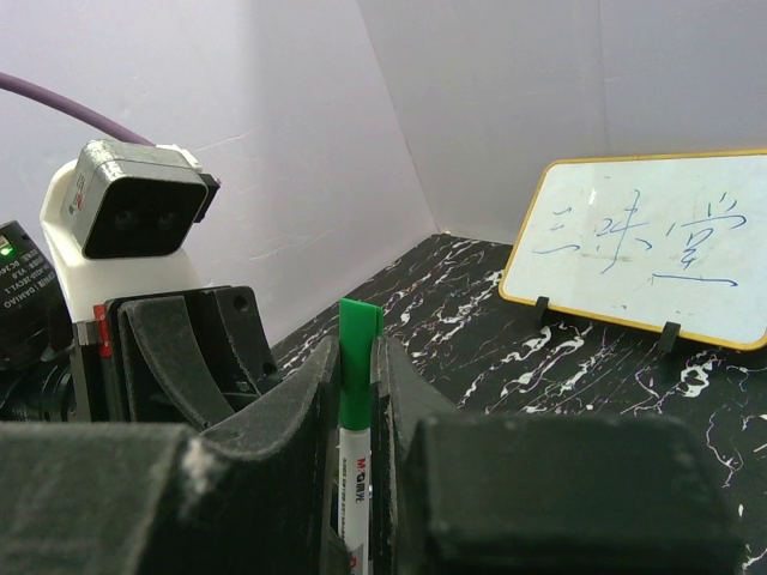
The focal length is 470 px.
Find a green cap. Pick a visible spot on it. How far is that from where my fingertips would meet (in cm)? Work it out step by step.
Where the fingertips would meet: pixel (358, 345), depth ≈ 14.9 cm
Green cap: pixel (361, 320), depth ≈ 14.2 cm
Forward = object depth − fingertip depth = 14.2 − 14.9 = -0.7 cm
Right of the fingertips ≈ 0.1 cm
Down from the fingertips ≈ -0.8 cm
Total distance = √(forward² + right² + down²) = √((-0.7)² + 0.1² + (-0.8)²) = 1.1 cm
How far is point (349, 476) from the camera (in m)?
0.155
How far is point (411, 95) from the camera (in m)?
0.831
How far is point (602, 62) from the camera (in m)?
0.560
